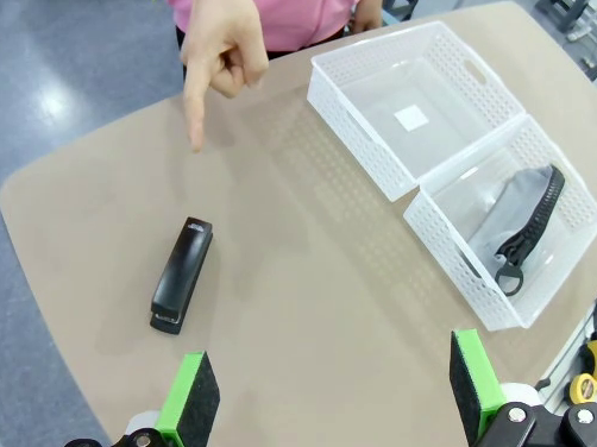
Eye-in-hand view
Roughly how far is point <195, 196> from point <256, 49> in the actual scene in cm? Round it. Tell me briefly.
About 19cm.
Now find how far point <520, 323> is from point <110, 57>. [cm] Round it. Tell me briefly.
About 184cm, straight-line.
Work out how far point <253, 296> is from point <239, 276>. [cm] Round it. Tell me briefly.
About 3cm apart.
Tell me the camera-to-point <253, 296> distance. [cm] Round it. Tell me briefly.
The camera is 46cm from point <253, 296>.
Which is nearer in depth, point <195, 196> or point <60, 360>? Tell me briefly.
Pretty sure it's point <195, 196>.
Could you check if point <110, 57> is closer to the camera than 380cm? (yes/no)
Yes
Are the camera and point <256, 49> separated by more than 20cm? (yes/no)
Yes
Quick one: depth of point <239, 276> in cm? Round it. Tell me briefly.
Roughly 47cm.
